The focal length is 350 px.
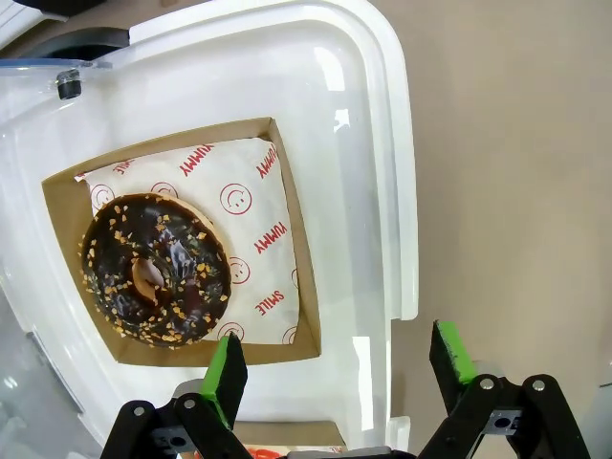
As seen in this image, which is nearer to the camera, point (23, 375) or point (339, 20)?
point (339, 20)

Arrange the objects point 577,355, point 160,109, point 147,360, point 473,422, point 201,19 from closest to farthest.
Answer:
point 473,422 < point 201,19 < point 160,109 < point 147,360 < point 577,355

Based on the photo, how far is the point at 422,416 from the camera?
0.837 feet

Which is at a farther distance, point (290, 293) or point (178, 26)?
point (290, 293)

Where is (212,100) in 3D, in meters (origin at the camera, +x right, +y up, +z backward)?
(-0.047, 0.068, -0.165)

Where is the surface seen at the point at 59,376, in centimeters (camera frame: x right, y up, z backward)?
(-22.3, -13.0, -24.1)

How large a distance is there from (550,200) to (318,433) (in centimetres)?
23.8

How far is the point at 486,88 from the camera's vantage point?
0.163 meters

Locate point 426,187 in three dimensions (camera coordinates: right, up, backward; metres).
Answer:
(0.068, 0.026, -0.186)

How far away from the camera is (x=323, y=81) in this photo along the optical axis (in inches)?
6.25

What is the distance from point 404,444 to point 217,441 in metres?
0.220

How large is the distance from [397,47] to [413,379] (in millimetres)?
222

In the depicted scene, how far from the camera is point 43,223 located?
20.0 centimetres

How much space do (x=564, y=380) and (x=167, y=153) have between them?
0.379 meters

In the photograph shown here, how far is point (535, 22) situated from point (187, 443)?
264 millimetres

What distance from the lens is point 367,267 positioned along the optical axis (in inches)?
7.73

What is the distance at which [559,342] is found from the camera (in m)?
0.226

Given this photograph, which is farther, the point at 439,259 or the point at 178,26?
the point at 439,259

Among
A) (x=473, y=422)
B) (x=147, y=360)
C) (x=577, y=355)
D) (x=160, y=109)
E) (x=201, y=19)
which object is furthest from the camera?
(x=577, y=355)

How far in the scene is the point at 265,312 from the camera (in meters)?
0.212

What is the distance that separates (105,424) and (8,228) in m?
0.211

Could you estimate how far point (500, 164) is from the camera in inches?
7.00

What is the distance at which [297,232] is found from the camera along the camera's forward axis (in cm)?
18.3
